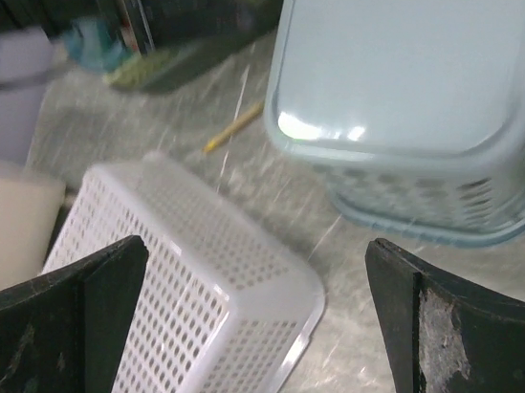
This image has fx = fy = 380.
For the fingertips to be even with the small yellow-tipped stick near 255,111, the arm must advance 29.2 centimeters.
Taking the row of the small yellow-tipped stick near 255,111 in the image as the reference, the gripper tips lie below it.
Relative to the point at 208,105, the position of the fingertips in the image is lower.
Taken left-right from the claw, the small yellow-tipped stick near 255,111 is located 1.6 centimeters to the left.
